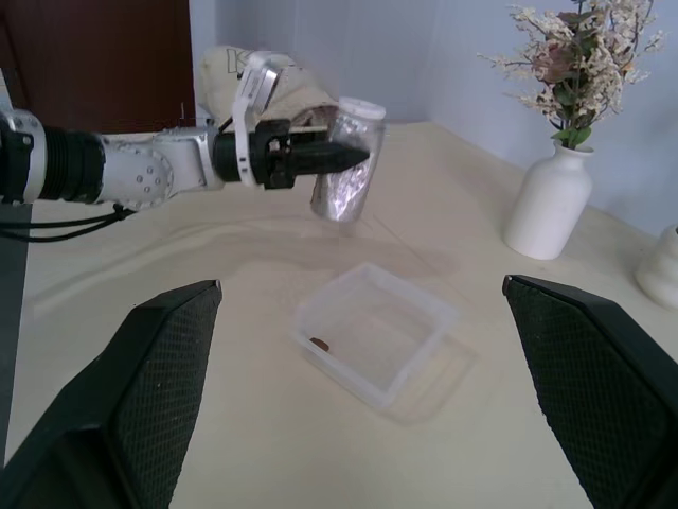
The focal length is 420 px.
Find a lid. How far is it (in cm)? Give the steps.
Position in the image: (361, 108)
Edges: (339, 102), (385, 115)
Size in pixels = sqrt((385 - 339)^2 + (115 - 102)^2) = 48 px
Real size ≈ 4.3 cm
Distance = focal length * real size / size in pixels = 420 * 4.3 / 48 = 37.6 cm
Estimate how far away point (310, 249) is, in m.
0.490
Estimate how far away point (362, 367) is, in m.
0.351
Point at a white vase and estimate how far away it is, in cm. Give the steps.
Position in the image: (554, 195)
Edges: (530, 255), (571, 150)
Size in pixels = sqrt((571 - 530)^2 + (255 - 150)^2) = 113 px
Real size ≈ 13.9 cm
Distance = focal length * real size / size in pixels = 420 * 13.9 / 113 = 51.7 cm
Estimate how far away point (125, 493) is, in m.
0.059
